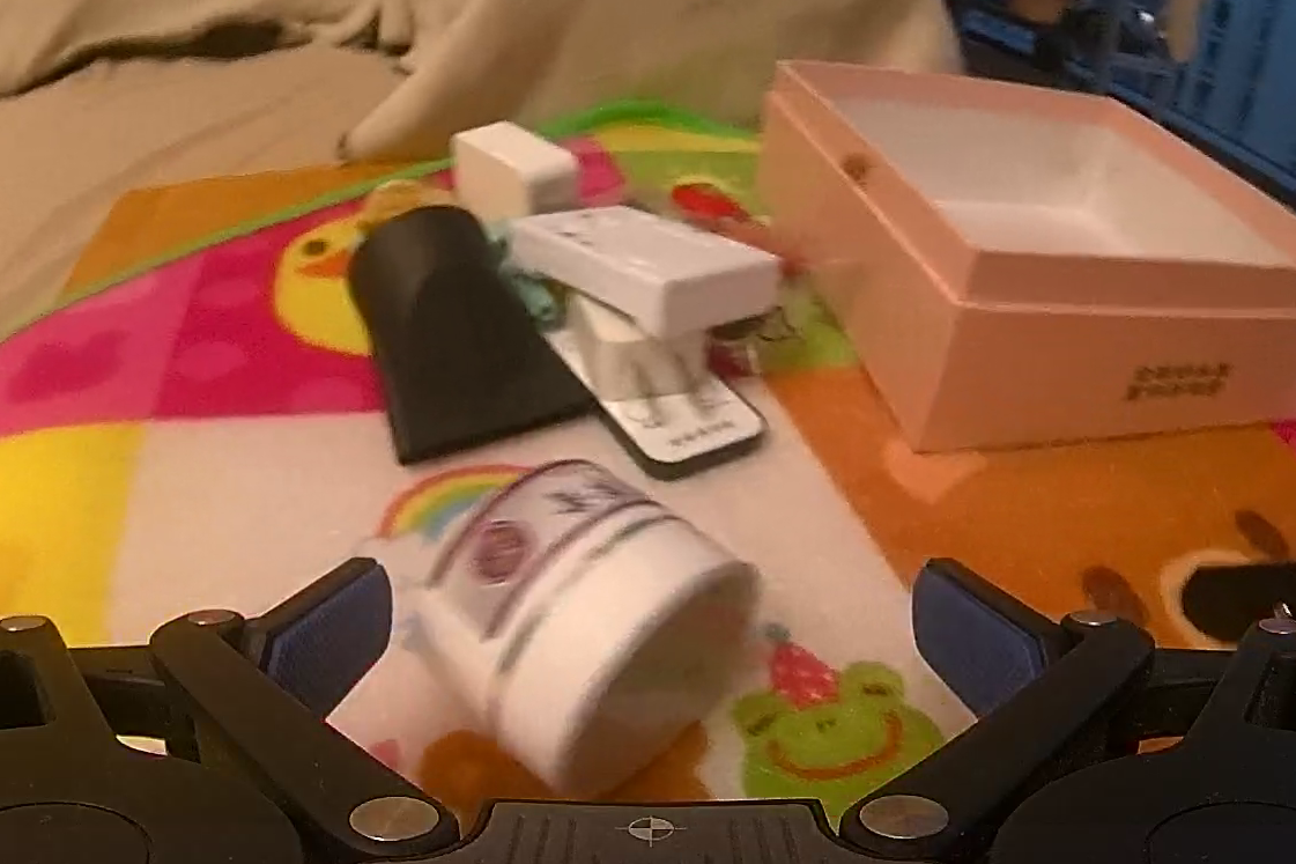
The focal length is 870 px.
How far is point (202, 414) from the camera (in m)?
0.233
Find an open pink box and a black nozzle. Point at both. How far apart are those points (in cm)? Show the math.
Open pink box: at (1106, 359), depth ≈ 23.3 cm
Black nozzle: at (460, 334), depth ≈ 23.9 cm
Offset across the image ≈ 19.0 cm
Depth offset = 23.9 - 23.3 = 0.6 cm
Total distance = √(offset across the image² + depth offset²) = √(19.0² + 0.6²) = 19.0 cm
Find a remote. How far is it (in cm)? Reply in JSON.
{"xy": [679, 422], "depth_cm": 24.5}
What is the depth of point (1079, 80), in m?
2.142
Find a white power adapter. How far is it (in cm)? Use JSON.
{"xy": [645, 275], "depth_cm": 23.4}
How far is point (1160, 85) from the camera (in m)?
2.048
